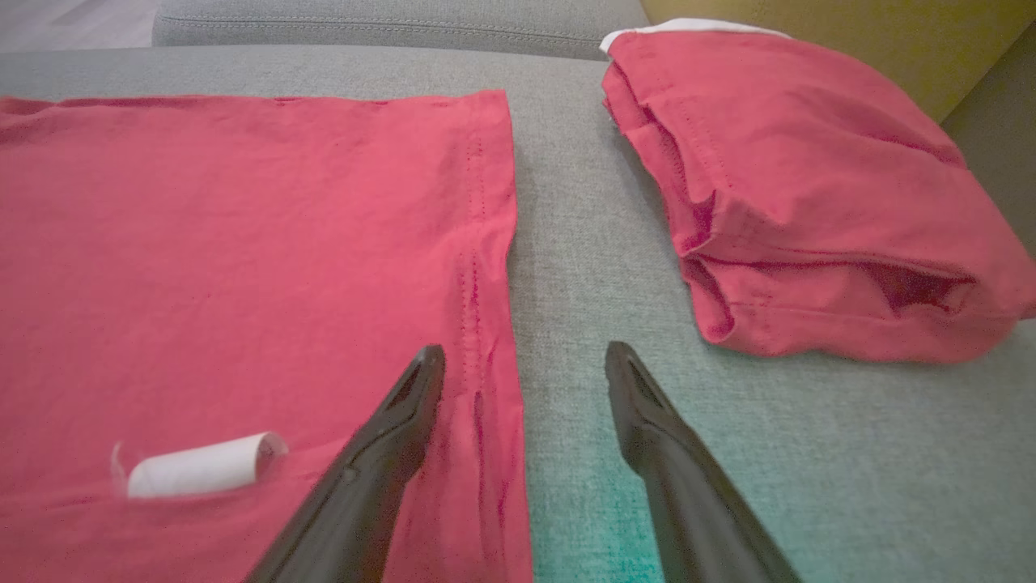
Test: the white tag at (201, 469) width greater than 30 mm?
No
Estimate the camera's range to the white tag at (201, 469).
0.084 m
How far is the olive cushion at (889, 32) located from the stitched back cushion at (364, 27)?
0.493 m
